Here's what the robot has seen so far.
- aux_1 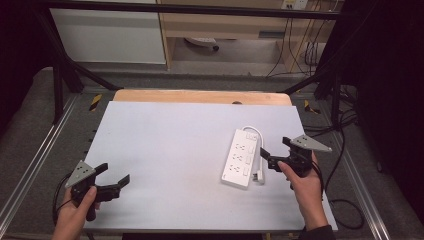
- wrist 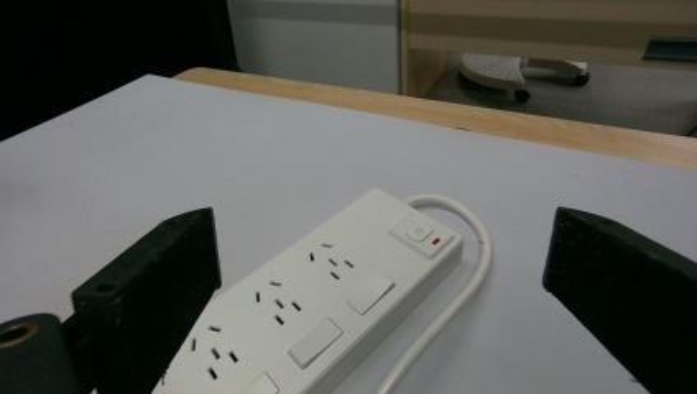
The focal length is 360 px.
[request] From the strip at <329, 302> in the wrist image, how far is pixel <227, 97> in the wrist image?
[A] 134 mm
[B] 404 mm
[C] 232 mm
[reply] B
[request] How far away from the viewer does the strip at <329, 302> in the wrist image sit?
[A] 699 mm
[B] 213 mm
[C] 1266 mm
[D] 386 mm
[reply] B
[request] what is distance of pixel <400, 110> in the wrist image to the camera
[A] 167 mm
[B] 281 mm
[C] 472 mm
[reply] C
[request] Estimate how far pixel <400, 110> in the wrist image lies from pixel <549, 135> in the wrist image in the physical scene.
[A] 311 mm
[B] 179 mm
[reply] B
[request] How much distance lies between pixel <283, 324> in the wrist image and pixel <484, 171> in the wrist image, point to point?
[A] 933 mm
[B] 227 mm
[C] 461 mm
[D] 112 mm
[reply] B
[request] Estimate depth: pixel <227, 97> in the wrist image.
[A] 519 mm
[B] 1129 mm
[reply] A
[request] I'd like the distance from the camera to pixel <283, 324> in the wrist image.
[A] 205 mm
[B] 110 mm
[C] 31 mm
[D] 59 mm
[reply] A
